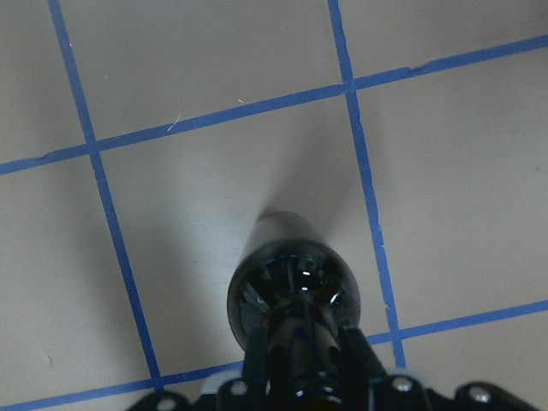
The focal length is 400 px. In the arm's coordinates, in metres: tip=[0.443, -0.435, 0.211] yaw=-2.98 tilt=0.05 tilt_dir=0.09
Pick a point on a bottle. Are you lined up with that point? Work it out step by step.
Bottle: at (295, 300)
Spot straight below the gripper: (305, 351)
Error right in the image ≈ -0.005 m
Error up in the image ≈ 0.009 m
Image right, in the arm's axes = (cos(yaw), sin(yaw)) = (cos(-2.98), sin(-2.98)) = (-0.987, -0.161)
Image up, in the arm's axes = (-sin(yaw), cos(yaw)) = (0.161, -0.987)
Move = error right × image right + error up × image up = -0.005 × (-0.987, -0.161) + 0.009 × (0.161, -0.987) = (0.006, -0.008) m
New position = tip + move = (0.443, -0.435) + (0.006, -0.008) = (0.449, -0.443) m
Distance to move = √(0.006² + (-0.008)²) = 0.010 m
Lined up (within 0.02 m)? 0.010 < 0.02, so yes
